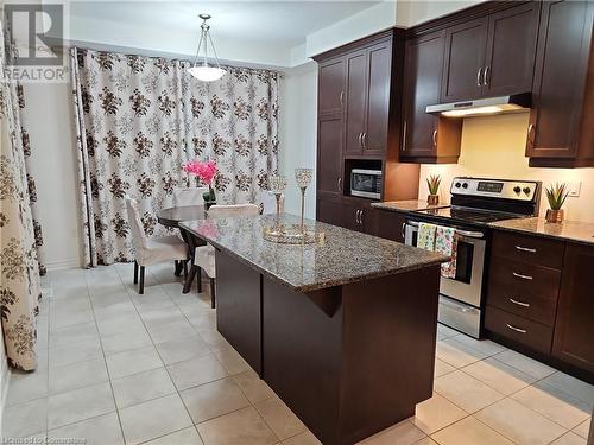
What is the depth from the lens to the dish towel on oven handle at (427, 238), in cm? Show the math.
Edges: (427, 223), (424, 249)
Actual size parallel to the image plane ≈ 21.2 cm
Size in the image = √((427 − 424)² + (249 − 223)²) = 26 px
Focal length ≈ 400 px
Depth = focal length × actual size / size in the image = 400 × 21.2 / 26 = 326.2 cm
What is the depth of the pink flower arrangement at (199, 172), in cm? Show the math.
Edges: (183, 169), (218, 169)
Actual size parallel to the image plane ≈ 34.1 cm
Size in the image = 218 − 183 = 35 px
Depth = focal length × actual size / size in the image = 400 × 34.1 / 35 = 389.7 cm
